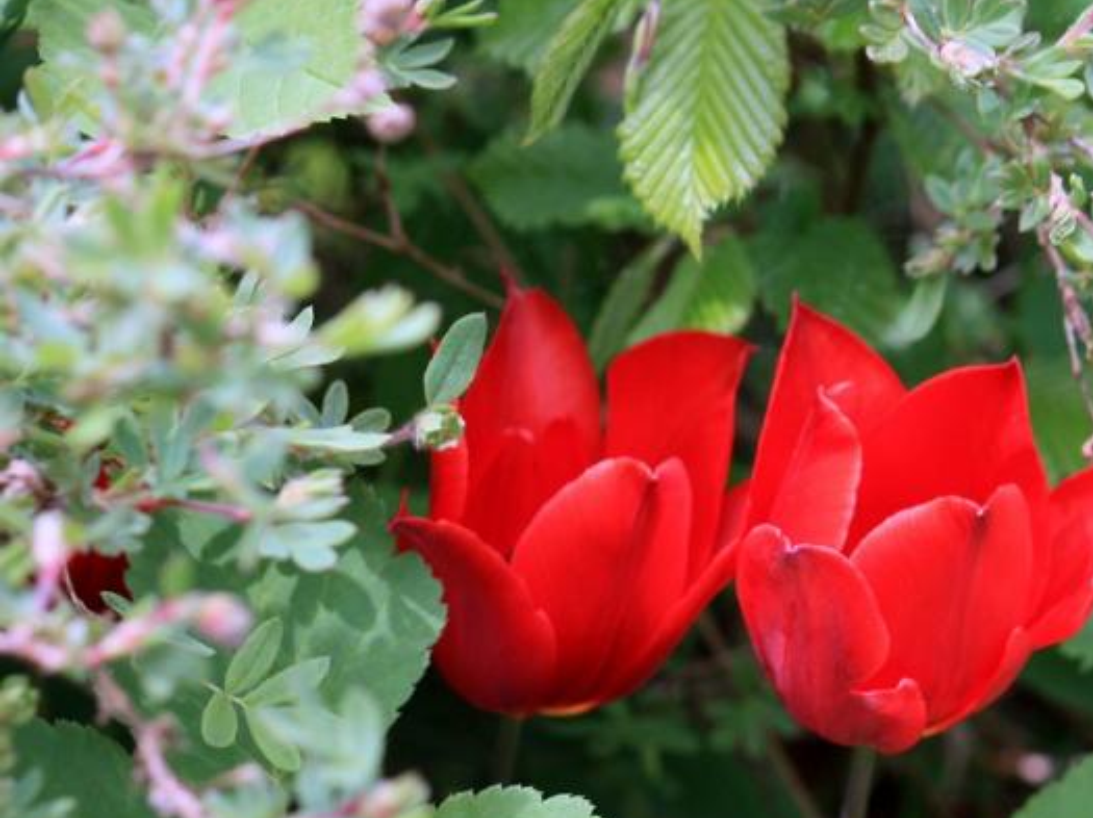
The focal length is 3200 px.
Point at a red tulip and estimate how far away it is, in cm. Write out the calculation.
Pixel: (908, 540)
Edge pixels: (850, 331), (933, 731)
Size in the image = sqrt((933 - 850)^2 + (731 - 331)^2) = 409 px
Actual size: about 7.1 cm
Distance = focal length * actual size / size in the image = 3200 * 7.1 / 409 = 55.6 cm
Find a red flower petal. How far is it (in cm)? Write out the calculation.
Pixel: (606, 569)
Edge pixels: (561, 712), (638, 461)
Size in the image = sqrt((638 - 561)^2 + (712 - 461)^2) = 263 px
Actual size: about 4.6 cm
Distance = focal length * actual size / size in the image = 3200 * 4.6 / 263 = 56.0 cm
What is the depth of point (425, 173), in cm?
72.0
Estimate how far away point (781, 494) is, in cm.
55.6
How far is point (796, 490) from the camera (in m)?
0.553
